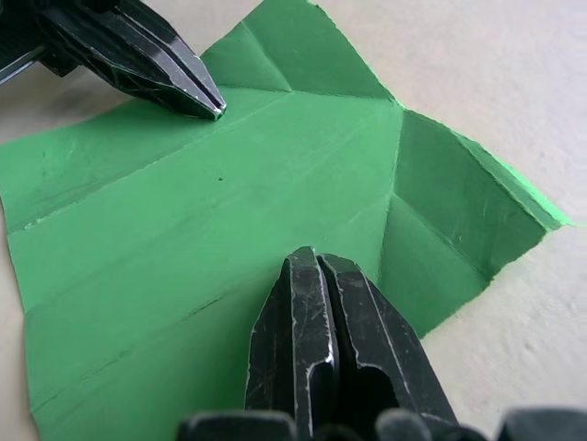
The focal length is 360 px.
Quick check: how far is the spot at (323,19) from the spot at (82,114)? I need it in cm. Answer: Best guess: 11.7 cm.
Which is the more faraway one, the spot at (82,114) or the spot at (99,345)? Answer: The spot at (82,114) is deeper.
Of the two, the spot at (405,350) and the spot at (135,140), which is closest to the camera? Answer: That would be the spot at (405,350).
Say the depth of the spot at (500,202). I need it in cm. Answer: About 10.4 cm from the camera.
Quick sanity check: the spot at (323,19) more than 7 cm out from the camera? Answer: yep
